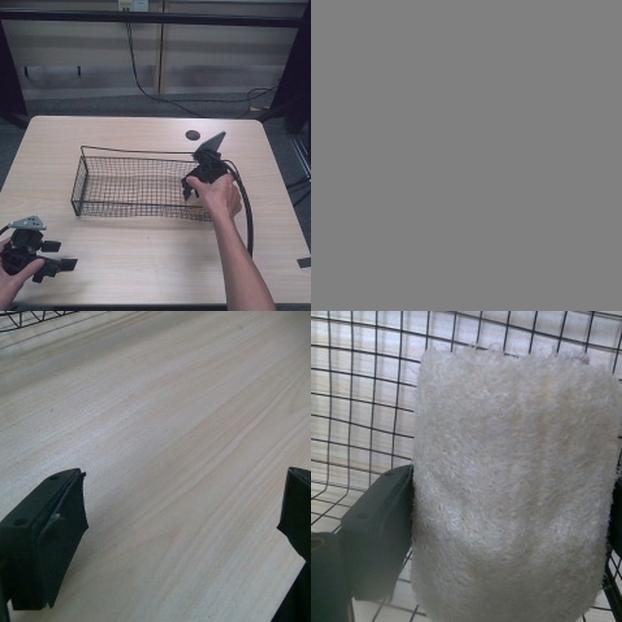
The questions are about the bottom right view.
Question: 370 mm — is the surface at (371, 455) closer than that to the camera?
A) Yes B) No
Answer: A

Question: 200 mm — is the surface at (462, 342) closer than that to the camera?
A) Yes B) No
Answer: A

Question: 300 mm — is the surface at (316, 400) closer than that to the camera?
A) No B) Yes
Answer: B

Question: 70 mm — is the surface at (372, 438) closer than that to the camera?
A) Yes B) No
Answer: B

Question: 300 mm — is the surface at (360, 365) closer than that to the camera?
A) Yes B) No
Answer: A

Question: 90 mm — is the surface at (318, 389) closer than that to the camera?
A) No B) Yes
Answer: A

